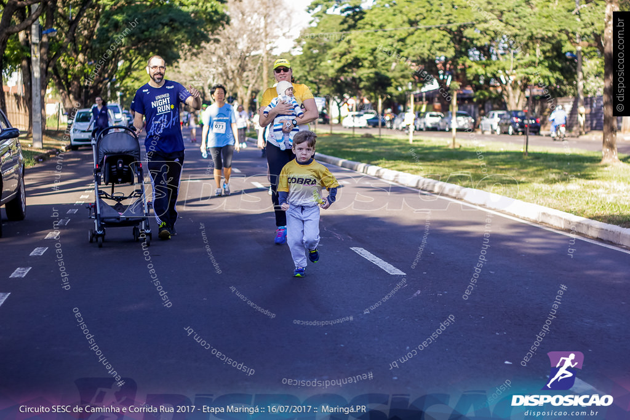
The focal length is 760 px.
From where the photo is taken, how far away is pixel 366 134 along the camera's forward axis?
4341 cm

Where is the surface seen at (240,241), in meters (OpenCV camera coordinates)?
(-0.88, 0.37, 9.02)

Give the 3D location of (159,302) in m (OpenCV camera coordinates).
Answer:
(-1.26, 0.75, 6.11)

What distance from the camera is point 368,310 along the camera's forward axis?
5.87 meters

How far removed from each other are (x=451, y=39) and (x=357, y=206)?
44.4 m

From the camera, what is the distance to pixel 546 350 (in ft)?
16.0

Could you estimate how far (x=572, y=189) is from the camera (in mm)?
13734

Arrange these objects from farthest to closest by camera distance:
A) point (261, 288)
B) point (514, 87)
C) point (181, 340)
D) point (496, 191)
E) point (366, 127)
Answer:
point (366, 127), point (514, 87), point (496, 191), point (261, 288), point (181, 340)

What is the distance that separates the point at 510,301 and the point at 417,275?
3.88ft

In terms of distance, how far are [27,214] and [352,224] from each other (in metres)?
4.96

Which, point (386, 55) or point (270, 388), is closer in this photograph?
point (270, 388)

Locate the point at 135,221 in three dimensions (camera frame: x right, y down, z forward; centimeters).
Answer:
(-206, 13, 867)

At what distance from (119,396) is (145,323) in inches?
55.9

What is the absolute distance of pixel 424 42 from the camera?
173 ft

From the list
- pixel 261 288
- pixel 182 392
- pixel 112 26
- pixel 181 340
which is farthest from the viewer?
pixel 112 26

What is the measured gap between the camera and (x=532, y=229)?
402 inches

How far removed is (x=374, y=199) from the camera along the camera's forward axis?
531 inches

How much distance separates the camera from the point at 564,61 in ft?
164

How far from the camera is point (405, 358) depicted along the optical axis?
186 inches

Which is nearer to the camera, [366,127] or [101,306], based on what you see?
[101,306]

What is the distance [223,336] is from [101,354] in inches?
32.5

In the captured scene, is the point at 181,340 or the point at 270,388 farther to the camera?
the point at 181,340

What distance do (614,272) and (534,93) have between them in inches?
1978
